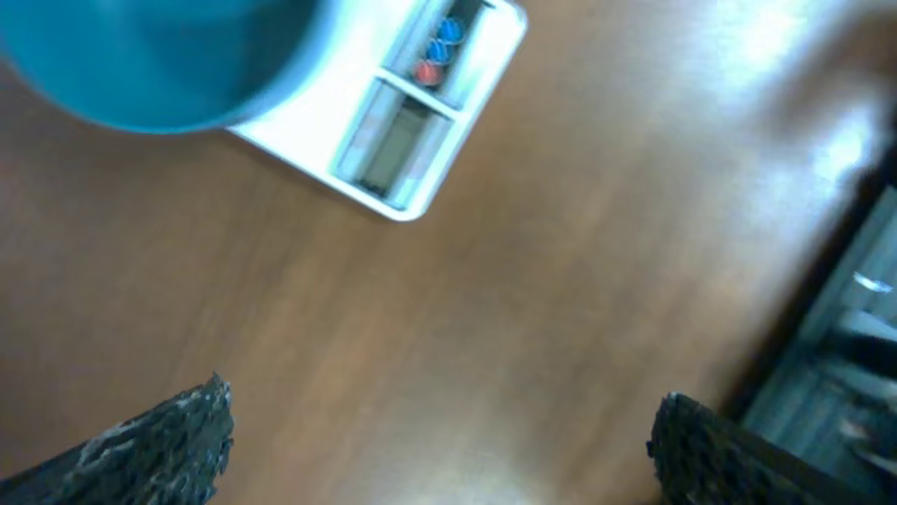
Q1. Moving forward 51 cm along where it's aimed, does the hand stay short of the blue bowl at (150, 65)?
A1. No

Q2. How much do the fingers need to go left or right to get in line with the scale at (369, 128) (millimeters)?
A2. left: 50

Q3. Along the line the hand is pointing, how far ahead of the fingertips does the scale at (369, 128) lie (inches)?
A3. 8.6

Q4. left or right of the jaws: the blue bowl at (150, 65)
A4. left

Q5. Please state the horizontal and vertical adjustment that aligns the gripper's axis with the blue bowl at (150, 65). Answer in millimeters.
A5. left: 174, up: 55

